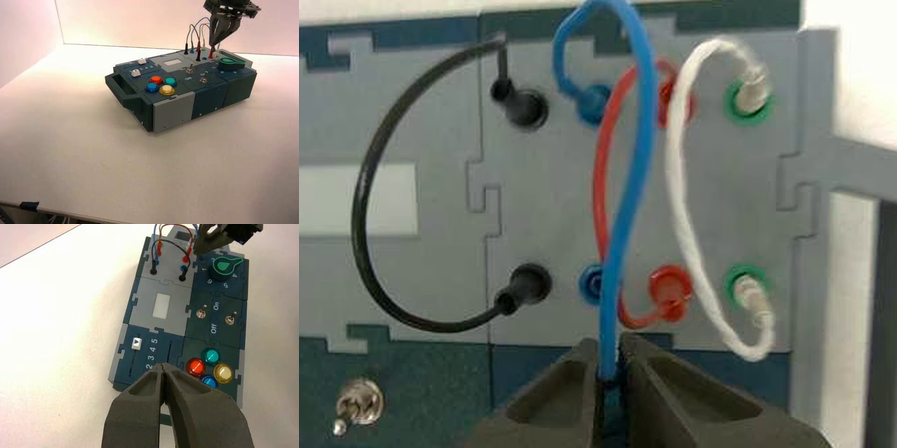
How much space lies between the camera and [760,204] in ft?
0.588

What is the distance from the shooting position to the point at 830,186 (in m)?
0.176

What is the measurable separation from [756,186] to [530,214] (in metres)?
0.072

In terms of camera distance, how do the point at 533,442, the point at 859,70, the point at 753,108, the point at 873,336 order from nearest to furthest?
the point at 533,442 < the point at 753,108 < the point at 873,336 < the point at 859,70

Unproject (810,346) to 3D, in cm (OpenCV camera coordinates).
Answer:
(6.7, 3.9, 18.1)

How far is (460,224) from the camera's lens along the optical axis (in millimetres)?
193

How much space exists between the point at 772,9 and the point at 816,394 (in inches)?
4.72

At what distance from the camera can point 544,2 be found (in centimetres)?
26.9

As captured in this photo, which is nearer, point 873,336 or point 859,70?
point 873,336

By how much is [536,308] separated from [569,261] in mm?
21

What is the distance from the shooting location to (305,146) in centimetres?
19.8

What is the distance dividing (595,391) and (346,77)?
149 mm

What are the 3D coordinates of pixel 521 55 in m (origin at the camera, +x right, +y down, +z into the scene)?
(-0.025, -0.054, 0.184)

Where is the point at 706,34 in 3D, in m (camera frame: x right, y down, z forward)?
(0.033, -0.057, 0.177)

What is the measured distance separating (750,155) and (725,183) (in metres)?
0.011

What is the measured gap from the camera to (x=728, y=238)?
7.14 inches

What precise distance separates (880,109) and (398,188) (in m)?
0.204

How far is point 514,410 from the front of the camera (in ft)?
0.291

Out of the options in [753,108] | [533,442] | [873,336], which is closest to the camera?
[533,442]

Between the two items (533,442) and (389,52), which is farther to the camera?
(389,52)

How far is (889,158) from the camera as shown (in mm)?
174

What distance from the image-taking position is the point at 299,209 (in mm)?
200
